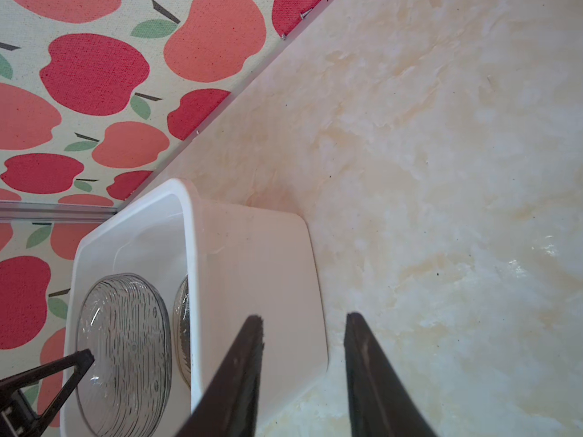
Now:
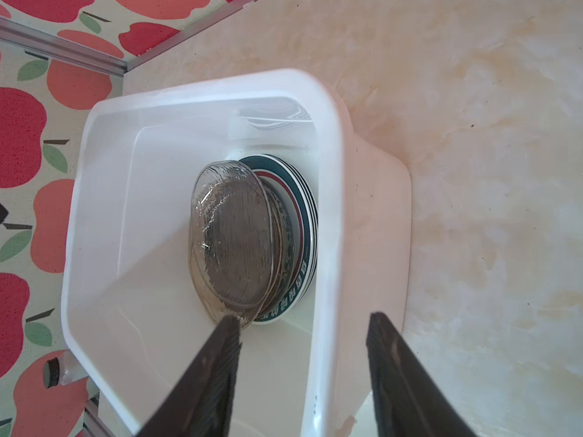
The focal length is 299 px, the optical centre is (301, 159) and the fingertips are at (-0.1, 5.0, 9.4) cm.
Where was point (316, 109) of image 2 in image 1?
[181, 195]
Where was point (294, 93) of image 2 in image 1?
[172, 190]
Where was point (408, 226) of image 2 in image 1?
[311, 260]
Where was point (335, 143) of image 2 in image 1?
[190, 212]
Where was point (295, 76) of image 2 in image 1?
[172, 181]
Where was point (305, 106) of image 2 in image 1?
[177, 195]
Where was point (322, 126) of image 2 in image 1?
[185, 204]
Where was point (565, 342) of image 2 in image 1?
[415, 305]
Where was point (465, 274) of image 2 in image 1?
[352, 282]
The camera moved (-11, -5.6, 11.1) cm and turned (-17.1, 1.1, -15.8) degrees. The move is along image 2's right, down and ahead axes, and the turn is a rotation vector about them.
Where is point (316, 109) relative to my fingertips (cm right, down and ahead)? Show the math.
Same point in image 1: (181, 195)
Lens distortion: small
Corrected for the turn = (181, 195) rotated by (17.1, -1.1, 15.8) degrees = (178, 70)
Shift in x = 178 − 316 = -138 px
Pixels from centre = 178 − 301 = -123 px
Depth = (focal length × move right − pixels from centre × move ahead) ÷ shift = (299 × (-11) − (-123) × 11.1) ÷ (-138) = (-3289 − (-1365.3)) ÷ (-138) = -1923.7 ÷ (-138) = 13.9 cm
Right of the camera = (x − centre x) × depth ÷ focal length = (316 − 301) × 13.9 ÷ 299 = 0.7 cm
Down from the camera = (y − centre y) × depth ÷ focal length = (109 − 159) × 13.9 ÷ 299 = -2.3 cm
Offset = (right, down, depth) − fingertips = (0.7, -2.3, 13.9) − (-0.1, 5.0, 9.4) = (0.8, -7.3, 4.5) cm
Would the fingertips close on that exact spot? no
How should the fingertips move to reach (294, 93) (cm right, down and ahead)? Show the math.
Same point in image 1: (172, 190)
Lens distortion: small
Corrected for the turn = (172, 190) rotated by (17.1, -1.1, 15.8) degrees = (170, 62)
Shift in x = 170 − 294 = -124 px
Pixels from centre = 170 − 301 = -131 px
Depth = (focal length × move right − pixels from centre × move ahead) ÷ shift = (299 × (-11) − (-131) × 11.1) ÷ (-124) = (-3289 − (-1454.1)) ÷ (-124) = -1834.9 ÷ (-124) = 14.8 cm
Right of the camera ≈ -0.4 cm
Down from the camera ≈ -3.1 cm
Offset = (right, down, depth) − fingertips = (-0.4, -3.1, 14.8) − (-0.1, 5.0, 9.4) = (-0.3, -8.1, 5.4) cm
Would the fingertips close on that exact spot? no
